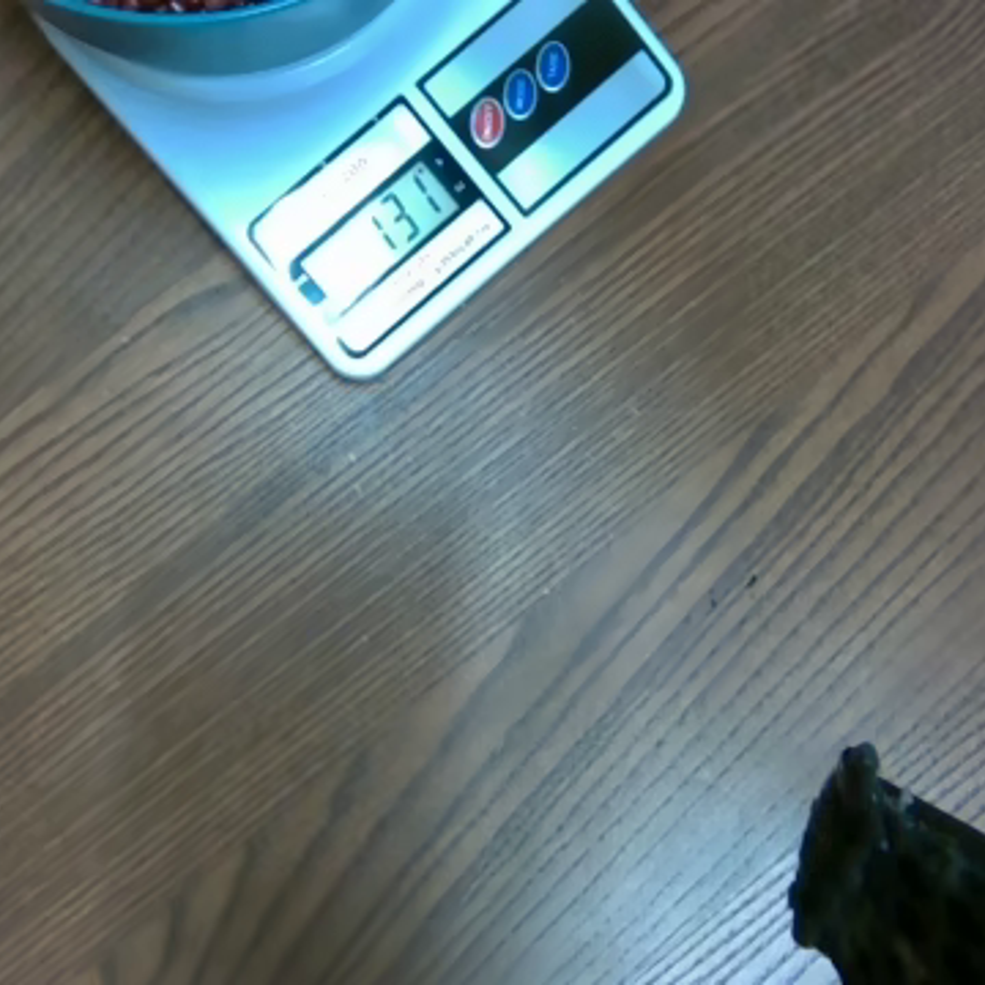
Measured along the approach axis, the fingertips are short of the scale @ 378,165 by 0.233 m.
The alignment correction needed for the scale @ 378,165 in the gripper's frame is 0.006 m left and 0.042 m up.
